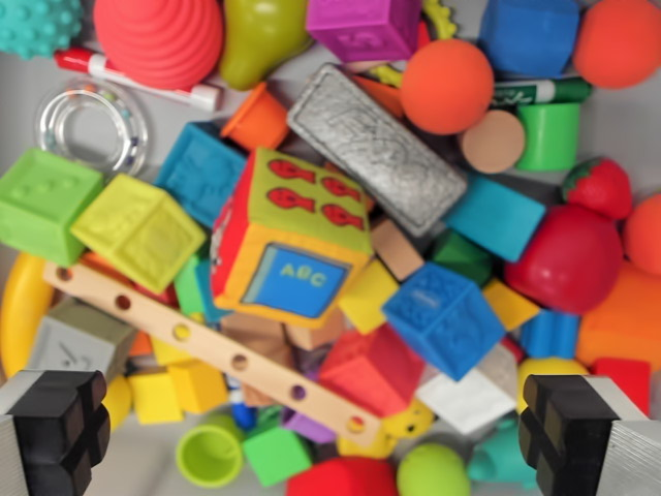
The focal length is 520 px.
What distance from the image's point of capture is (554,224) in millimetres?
370

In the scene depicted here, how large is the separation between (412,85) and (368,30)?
4.3 centimetres

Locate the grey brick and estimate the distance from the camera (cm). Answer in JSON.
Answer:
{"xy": [376, 149], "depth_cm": 35.0}

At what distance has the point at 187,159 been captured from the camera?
1.197ft

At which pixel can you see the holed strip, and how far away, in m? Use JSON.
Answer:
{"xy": [212, 346], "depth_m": 0.397}

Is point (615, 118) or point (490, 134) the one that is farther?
point (615, 118)

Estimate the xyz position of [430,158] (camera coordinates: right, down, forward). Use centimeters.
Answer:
(6.1, -6.0, 34.5)

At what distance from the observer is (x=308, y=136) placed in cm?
35.6

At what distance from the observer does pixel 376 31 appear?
12.45 inches

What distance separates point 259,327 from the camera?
42.2 centimetres

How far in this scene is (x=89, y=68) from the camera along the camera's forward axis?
15.42 inches

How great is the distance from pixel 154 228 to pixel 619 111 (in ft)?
1.152

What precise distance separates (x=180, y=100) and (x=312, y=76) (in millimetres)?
110

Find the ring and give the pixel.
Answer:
[91, 126]

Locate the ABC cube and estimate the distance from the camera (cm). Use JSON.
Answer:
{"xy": [292, 237], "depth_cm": 28.9}

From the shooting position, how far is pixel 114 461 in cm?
48.5

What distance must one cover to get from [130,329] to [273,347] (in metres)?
0.110

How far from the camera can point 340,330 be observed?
17.25 inches

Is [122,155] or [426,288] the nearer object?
[426,288]

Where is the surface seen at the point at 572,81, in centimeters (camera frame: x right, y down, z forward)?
(17.4, -12.5, 39.0)
